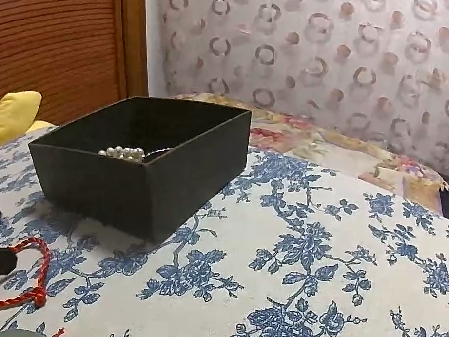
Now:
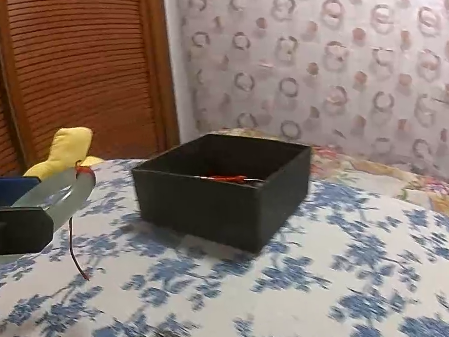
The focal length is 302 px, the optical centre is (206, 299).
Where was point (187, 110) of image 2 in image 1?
[158, 73]
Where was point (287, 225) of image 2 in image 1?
[208, 206]
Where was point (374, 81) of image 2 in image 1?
[357, 56]
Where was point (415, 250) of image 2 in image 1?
[371, 246]
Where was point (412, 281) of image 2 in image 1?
[359, 290]
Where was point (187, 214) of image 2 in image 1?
[83, 194]
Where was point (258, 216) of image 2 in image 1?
[151, 199]
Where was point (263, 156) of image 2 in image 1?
[193, 122]
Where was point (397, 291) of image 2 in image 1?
[336, 304]
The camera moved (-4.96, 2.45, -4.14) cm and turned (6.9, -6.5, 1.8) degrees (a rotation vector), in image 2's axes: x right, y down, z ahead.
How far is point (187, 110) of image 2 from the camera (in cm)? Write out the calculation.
Same point in image 1: (158, 73)
Lens distortion: too large to triangulate
Estimated depth ≈ 204.7 cm
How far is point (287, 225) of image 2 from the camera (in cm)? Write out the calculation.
Same point in image 1: (208, 206)
Lens distortion: too large to triangulate
Estimated depth ≈ 25.9 cm
